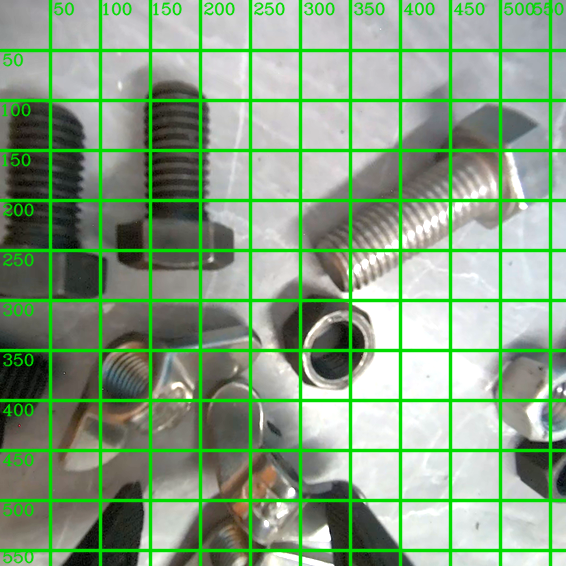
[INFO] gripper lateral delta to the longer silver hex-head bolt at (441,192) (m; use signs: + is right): 0.05
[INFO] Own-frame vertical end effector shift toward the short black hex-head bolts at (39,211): up
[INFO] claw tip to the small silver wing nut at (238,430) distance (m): 0.02
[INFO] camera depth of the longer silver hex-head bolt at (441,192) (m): 0.08
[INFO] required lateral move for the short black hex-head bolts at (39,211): left
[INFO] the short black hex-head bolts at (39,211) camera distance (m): 0.07
